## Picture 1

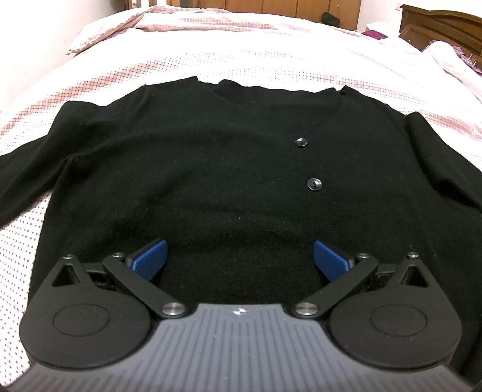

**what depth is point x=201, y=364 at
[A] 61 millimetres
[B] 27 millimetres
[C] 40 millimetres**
C

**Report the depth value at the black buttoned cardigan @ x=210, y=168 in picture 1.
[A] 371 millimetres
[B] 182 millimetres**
B

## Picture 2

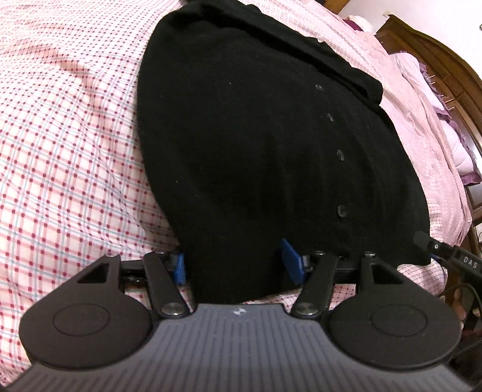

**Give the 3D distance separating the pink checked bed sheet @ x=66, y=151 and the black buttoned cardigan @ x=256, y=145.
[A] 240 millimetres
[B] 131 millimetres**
B

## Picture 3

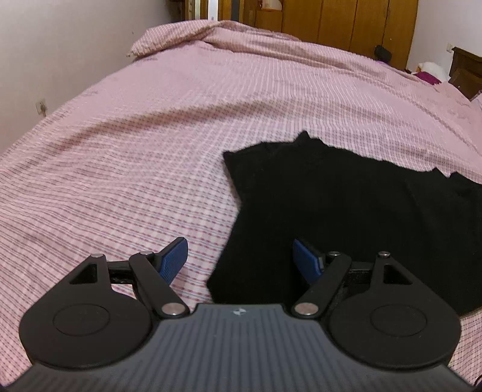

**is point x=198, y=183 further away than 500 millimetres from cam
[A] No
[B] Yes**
A

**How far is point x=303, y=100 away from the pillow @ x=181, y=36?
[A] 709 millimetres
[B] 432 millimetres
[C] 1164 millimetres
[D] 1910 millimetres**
A

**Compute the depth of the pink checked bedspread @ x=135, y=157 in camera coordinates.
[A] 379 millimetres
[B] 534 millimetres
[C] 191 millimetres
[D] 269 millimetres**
D

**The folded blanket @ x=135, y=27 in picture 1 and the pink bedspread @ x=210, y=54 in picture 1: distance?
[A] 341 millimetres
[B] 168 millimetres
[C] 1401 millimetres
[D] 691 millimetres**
D

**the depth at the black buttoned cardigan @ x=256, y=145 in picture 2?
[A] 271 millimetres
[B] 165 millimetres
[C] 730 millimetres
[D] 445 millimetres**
B

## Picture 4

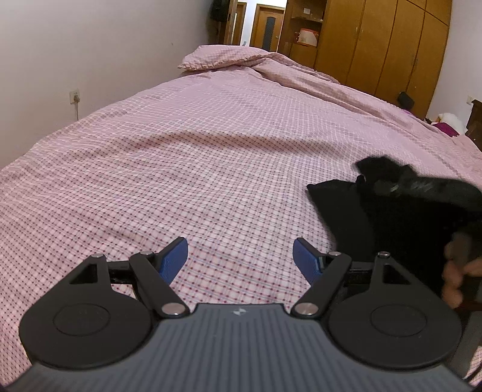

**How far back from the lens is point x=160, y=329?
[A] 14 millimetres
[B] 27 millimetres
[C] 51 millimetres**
C

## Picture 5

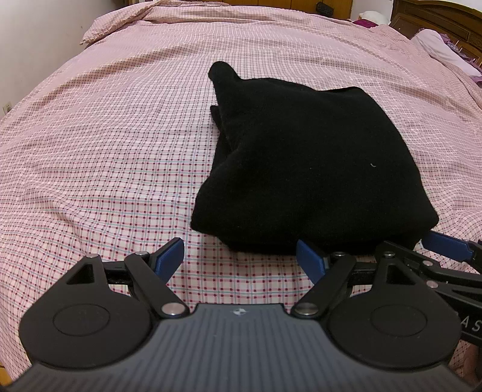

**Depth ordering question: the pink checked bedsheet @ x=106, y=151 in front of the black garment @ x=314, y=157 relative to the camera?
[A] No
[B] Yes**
A

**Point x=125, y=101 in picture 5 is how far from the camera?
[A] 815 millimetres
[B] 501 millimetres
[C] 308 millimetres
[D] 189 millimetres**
C

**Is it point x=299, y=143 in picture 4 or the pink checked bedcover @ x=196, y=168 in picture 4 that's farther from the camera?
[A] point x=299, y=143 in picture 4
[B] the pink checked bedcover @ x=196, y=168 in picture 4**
A

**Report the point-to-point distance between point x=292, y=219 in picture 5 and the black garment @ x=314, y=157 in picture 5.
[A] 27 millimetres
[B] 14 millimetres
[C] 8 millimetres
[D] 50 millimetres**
D

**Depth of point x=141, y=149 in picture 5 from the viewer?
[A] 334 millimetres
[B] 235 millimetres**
B

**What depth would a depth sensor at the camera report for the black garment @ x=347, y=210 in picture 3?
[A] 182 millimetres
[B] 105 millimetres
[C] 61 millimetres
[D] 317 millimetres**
A

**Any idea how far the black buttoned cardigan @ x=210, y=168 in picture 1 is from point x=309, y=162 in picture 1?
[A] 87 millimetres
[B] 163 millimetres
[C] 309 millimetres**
A

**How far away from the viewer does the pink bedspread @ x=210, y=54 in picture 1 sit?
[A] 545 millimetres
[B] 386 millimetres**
B

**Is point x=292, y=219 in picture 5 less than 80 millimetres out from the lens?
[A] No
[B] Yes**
A

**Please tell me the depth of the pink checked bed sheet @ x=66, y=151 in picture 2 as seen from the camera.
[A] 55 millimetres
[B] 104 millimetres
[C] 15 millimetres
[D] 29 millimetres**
B

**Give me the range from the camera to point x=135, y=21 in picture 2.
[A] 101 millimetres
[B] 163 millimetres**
B

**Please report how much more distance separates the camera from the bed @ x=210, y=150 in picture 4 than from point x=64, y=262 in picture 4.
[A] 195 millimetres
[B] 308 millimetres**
A

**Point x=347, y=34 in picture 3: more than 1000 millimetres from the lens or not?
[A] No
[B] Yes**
B

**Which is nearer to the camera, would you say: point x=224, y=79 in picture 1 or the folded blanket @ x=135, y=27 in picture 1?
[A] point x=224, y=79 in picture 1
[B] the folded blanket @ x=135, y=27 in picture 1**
A

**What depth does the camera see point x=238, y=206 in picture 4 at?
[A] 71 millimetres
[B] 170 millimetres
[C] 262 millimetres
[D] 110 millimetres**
C

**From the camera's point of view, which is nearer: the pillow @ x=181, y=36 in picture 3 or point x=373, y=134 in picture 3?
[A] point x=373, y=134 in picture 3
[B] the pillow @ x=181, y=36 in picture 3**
A

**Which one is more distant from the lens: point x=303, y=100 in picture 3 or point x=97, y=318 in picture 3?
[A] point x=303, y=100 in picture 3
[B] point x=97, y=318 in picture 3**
A

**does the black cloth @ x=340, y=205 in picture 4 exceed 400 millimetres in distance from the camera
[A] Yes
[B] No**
B

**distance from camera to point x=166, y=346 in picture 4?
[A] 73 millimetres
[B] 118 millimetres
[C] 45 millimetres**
C

